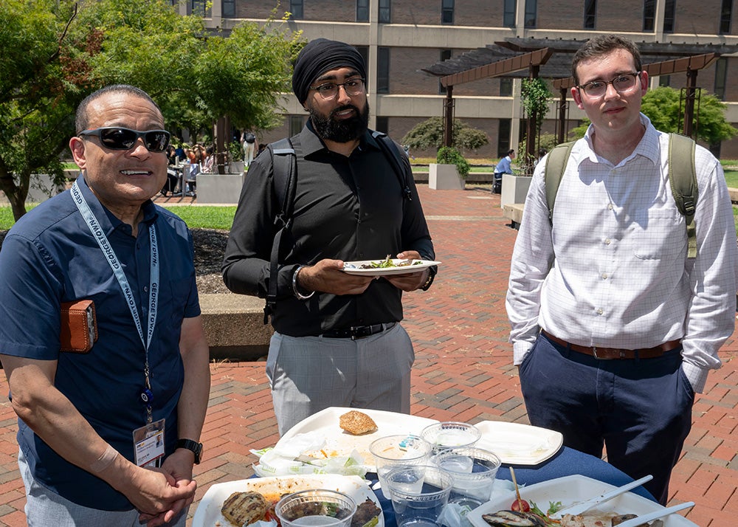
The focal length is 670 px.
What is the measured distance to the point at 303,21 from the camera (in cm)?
4672

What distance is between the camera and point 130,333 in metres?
2.04

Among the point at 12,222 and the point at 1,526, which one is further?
the point at 12,222

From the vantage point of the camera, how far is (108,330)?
6.57ft

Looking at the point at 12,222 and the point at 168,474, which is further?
the point at 12,222

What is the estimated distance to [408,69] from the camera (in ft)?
161

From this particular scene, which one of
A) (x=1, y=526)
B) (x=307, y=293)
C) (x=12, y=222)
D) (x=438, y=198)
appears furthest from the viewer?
(x=438, y=198)

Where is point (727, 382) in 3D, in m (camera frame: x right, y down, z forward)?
(3.11, 1.03, 5.81)

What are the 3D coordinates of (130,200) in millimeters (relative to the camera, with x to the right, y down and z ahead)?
(-731, -194, 2059)

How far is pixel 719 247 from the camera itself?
2.61 metres

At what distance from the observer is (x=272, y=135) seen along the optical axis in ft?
163

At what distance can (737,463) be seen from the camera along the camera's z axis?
4.37 metres

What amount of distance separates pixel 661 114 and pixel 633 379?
38.3 metres

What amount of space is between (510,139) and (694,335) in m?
49.8

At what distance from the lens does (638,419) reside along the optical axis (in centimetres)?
266

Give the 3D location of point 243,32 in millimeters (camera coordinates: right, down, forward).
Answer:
(-2500, -4581, 13320)

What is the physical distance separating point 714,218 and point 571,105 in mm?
52057

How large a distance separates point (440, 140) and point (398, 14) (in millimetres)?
11480

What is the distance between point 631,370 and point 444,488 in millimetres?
1226

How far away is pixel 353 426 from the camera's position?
231 cm

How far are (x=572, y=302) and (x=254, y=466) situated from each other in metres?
1.45

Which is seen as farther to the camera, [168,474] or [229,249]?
[229,249]

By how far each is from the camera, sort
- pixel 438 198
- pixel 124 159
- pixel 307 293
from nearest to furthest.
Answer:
pixel 124 159
pixel 307 293
pixel 438 198
